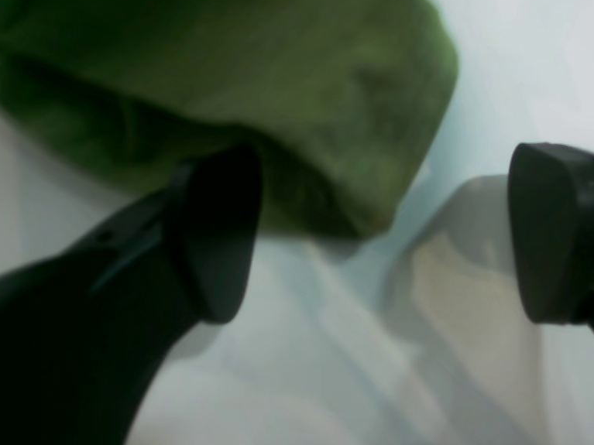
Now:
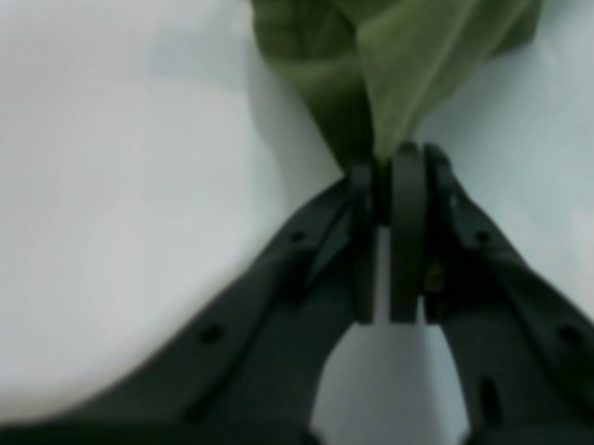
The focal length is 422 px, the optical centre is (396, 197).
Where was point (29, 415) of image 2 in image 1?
out of view
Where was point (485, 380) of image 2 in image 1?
on the gripper
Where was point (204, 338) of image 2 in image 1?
on the gripper
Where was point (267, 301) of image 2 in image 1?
on the gripper
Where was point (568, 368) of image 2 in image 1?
on the gripper
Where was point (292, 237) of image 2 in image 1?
on the gripper
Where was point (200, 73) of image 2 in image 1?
out of view
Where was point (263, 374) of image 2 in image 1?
on the gripper
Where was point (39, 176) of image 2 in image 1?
out of view
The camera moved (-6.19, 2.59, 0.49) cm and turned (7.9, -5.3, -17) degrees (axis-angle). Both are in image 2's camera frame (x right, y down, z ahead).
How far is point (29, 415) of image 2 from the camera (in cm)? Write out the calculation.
In image 1: out of view, so can't triangulate
Depth by eye ≈ 12.2 cm
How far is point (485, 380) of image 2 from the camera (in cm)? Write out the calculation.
In image 1: it moves with the camera, so can't triangulate
Depth by eye ≈ 7.8 cm
